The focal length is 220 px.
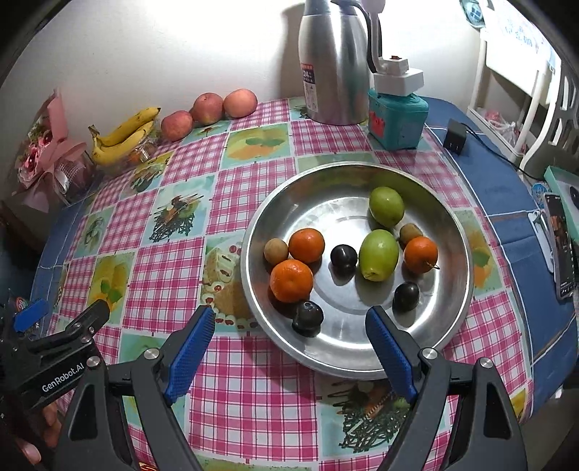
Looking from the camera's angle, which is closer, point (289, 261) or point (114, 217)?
point (289, 261)

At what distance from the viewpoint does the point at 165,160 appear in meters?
0.387

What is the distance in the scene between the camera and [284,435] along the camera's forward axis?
5.63 inches

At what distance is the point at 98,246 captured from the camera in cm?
31.0

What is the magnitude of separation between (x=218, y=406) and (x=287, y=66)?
60.5cm

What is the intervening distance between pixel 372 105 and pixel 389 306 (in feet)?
0.955

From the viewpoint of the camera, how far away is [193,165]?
35.4 centimetres

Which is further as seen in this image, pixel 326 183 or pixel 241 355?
pixel 326 183

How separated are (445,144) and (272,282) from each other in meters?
0.376

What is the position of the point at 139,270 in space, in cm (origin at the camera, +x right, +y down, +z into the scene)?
(-21.3, 3.0, 26.5)

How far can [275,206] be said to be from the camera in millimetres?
244

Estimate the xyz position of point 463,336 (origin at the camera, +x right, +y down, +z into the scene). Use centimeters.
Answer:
(17.7, 8.9, 16.0)

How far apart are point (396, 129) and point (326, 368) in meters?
0.318

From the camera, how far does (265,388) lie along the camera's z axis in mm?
173

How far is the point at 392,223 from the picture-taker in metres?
0.219

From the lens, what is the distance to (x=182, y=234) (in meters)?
0.281

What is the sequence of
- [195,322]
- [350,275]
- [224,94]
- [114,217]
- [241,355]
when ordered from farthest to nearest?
[224,94]
[114,217]
[350,275]
[241,355]
[195,322]

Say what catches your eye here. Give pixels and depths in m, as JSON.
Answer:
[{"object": "round steel dish", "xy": [452, 231], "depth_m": 0.193}]
